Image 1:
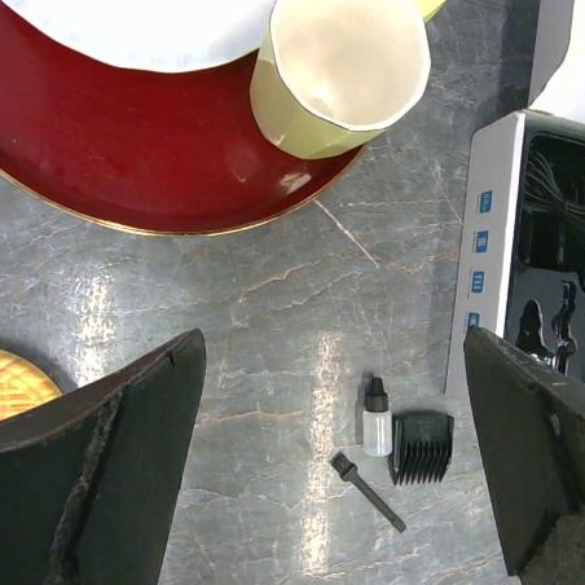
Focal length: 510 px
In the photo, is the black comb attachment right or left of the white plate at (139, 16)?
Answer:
right
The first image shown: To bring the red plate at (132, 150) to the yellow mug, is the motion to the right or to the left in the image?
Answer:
right
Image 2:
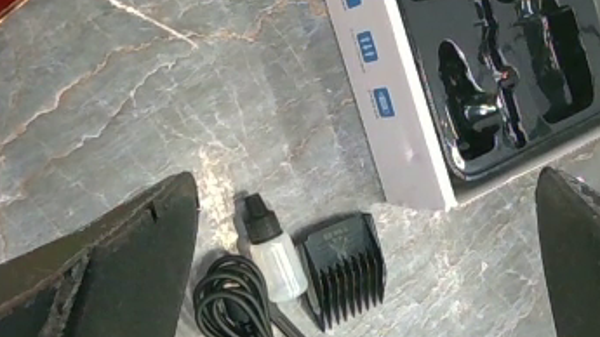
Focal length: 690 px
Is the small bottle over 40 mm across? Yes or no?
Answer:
No.
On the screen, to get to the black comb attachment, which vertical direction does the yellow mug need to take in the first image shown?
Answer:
down
